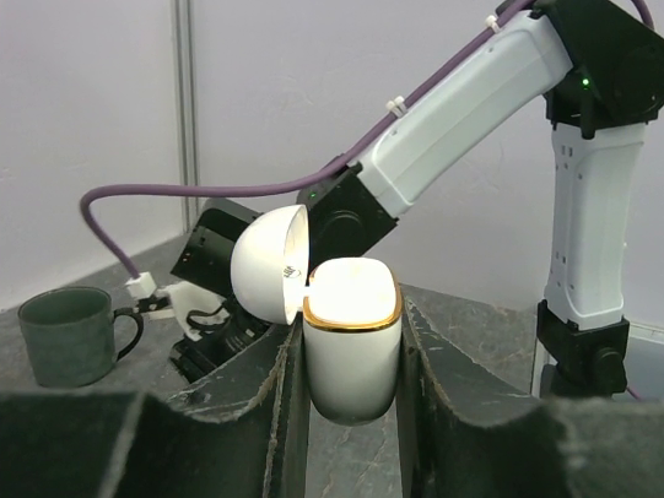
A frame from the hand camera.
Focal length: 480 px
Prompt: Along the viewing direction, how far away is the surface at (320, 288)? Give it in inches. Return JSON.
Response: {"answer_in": 4.6}

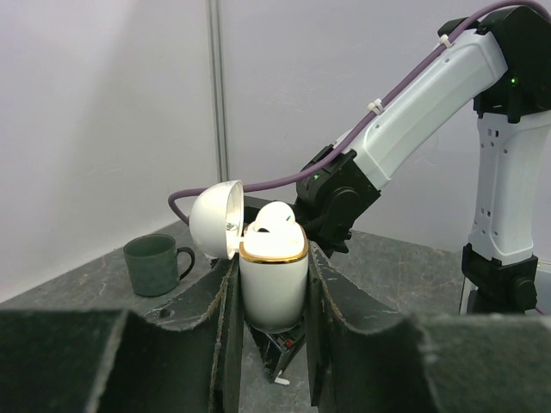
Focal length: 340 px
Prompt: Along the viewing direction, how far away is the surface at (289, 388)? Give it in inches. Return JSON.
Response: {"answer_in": 17.0}

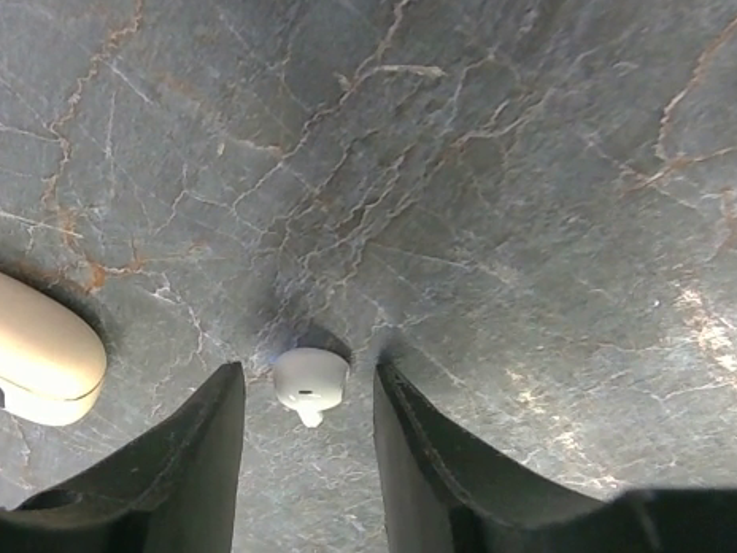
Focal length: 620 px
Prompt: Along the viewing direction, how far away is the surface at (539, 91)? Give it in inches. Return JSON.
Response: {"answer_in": 3.8}

